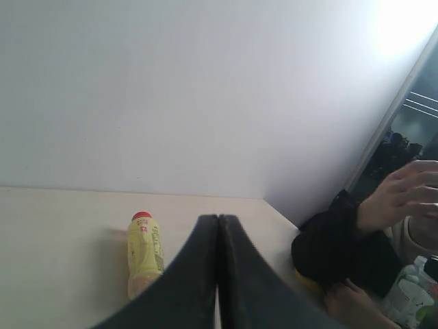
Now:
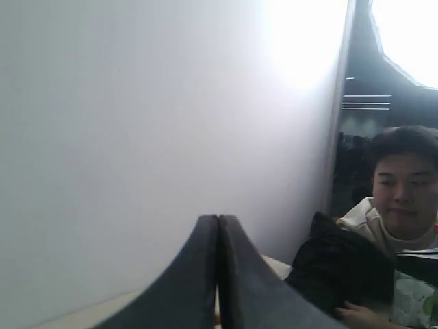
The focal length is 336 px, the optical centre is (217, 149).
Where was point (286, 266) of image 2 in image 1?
[293, 227]
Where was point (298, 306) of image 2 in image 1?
on the gripper
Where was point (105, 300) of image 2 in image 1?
[125, 196]
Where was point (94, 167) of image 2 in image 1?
[153, 70]
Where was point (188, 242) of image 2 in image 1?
on the gripper
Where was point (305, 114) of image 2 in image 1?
[369, 90]
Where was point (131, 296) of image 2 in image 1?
[148, 201]
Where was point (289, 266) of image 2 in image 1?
[296, 229]
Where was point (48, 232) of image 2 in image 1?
[95, 116]
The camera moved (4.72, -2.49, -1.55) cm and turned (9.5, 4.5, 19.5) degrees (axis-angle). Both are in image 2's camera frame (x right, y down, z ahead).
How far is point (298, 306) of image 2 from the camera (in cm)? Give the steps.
Same point in image 1: it moves with the camera, so can't triangulate
Estimated depth ≈ 6.7 cm
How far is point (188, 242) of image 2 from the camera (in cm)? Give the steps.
Same point in image 1: it moves with the camera, so can't triangulate
Estimated depth ≈ 9.4 cm
